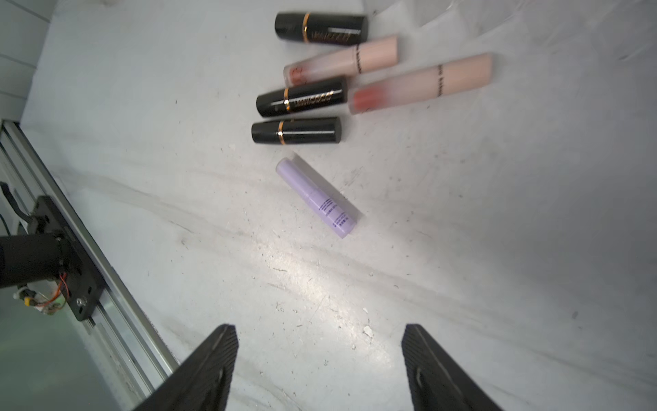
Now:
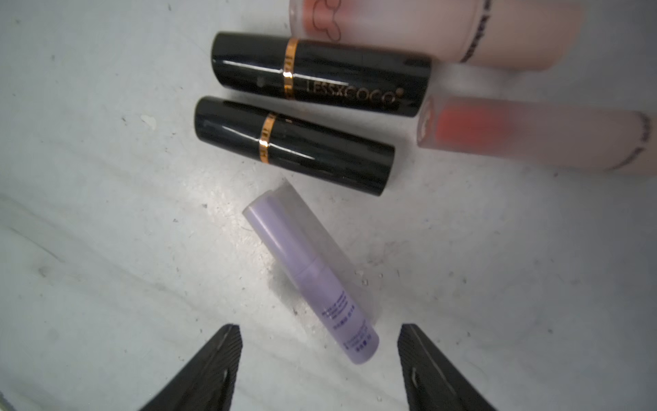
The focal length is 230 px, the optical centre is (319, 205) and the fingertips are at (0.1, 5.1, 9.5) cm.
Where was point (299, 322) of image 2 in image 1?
[314, 233]
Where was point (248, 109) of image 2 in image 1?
[272, 122]
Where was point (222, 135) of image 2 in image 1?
[262, 137]
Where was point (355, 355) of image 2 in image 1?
[340, 229]
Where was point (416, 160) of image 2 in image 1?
[356, 123]
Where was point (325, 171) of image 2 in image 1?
[309, 138]
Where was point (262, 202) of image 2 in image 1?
[283, 162]
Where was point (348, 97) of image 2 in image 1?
[312, 102]
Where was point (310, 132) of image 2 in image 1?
[299, 122]
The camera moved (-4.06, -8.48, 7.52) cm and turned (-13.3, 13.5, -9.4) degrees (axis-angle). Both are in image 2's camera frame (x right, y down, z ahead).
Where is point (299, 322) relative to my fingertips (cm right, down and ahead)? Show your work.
Same point in image 1: (314, 233)
Lens distortion: small
Without the rotation = (314, 233) rotated by (13.3, -13.5, 9.4) degrees = (258, 174)
Parallax in y = 174 - 322 = -148 px
Pixels from centre = 174 - 205 = -31 px
Depth = (focal length * move down - pixels from centre * move ahead) / parallax = (230 * (-8.48) - (-31) * 7.52) / (-148) = (-1950.4 - (-233.12)) / (-148) = -1717.28 / (-148) = 11.6 cm
Right of the camera ≈ -1.0 cm
Down from the camera ≈ 5.5 cm
Offset = (right, down, depth) - fingertips = (-1.0, 5.5, 11.6) - (0.1, 5.1, 9.5) = (-1.1, 0.4, 2.1) cm
Between the fingers? no
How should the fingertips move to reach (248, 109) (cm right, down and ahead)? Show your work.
Same point in image 1: (272, 122)
Lens distortion: small, but non-square pixels can throw off triangulation
Depth ≈ 9.0 cm
Right of the camera ≈ -2.8 cm
Down from the camera ≈ -3.5 cm
Offset = (right, down, depth) - fingertips = (-2.8, -3.5, 9.0) - (0.1, 5.1, 9.5) = (-2.9, -8.6, -0.5) cm
Between the fingers? no
